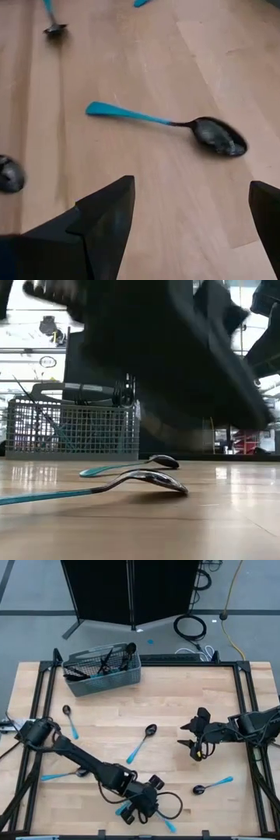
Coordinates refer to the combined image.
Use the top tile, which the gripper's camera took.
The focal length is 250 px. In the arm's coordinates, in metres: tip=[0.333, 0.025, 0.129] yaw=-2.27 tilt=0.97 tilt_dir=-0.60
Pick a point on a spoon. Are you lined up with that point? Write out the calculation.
Spoon: pixel (216, 136)
Spot straight below the gripper: (203, 249)
Gap right in the picture ≈ 0.022 m
Gap up in the picture ≈ 0.110 m
Picture right, in the arm's axes = (cos(yaw), sin(yaw)) = (cos(-2.27), sin(-2.27)) = (-0.644, -0.765)
Picture up, in the arm's axes = (-sin(yaw), cos(yaw)) = (0.765, -0.644)
Move = gap right × picture right + gap up × picture up = 0.022 × (-0.644, -0.765) + 0.110 × (0.765, -0.644) = (0.070, -0.088) m
Goal = tip + move = (0.333, 0.025) + (0.070, -0.088) = (0.403, -0.063) m
Distance to move = √(0.070² + (-0.088)²) = 0.112 m
Lined up (within 0.02 m)? 0.112 ≥ 0.02, so no
